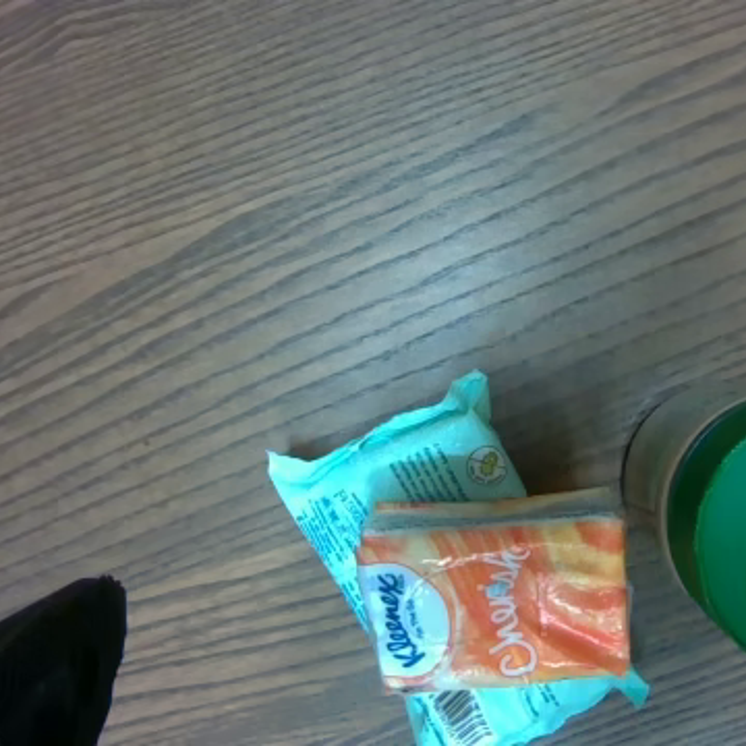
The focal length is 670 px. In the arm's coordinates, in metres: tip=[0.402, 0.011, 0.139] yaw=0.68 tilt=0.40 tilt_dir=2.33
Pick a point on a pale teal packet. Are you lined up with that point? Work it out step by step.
Pale teal packet: at (429, 456)
Going straight down, the gripper lands at: (464, 475)
Gap right in the image ≈ -0.011 m
Gap up in the image ≈ 0.006 m
Image right, in the arm's axes = (cos(yaw), sin(yaw)) = (cos(0.68), sin(0.68)) = (0.778, 0.629)
Image up, in the arm's axes = (-sin(yaw), cos(yaw)) = (-0.629, 0.778)
Move = gap right · image right + gap up · image up = -0.011 · (0.778, 0.629) + 0.006 · (-0.629, 0.778) = (-0.012, -0.002) m
Target = tip + move = (0.402, 0.011) + (-0.012, -0.002) = (0.390, 0.009) m
Distance to move = √((-0.012)² + (-0.002)²) = 0.012 m
Lined up (within 0.02 m)? 0.012 < 0.02, so yes
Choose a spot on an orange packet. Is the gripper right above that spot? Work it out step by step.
Orange packet: at (490, 577)
Going straight down, the gripper lands at: (464, 475)
Gap right in the image ≈ 0.007 m
Gap up in the image ≈ -0.021 m
Image right, in the arm's axes = (cos(yaw), sin(yaw)) = (cos(0.68), sin(0.68)) = (0.778, 0.629)
Image up, in the arm's axes = (-sin(yaw), cos(yaw)) = (-0.629, 0.778)
Move = gap right · image right + gap up · image up = 0.007 · (0.778, 0.629) + (-0.021) · (-0.629, 0.778) = (0.019, -0.012) m
Target = tip + move = (0.402, 0.011) + (0.019, -0.012) = (0.421, -0.001) m
Distance to move = √(0.019² + (-0.012)²) = 0.022 m
Lined up (within 0.02 m)? 0.022 ≥ 0.02, so no
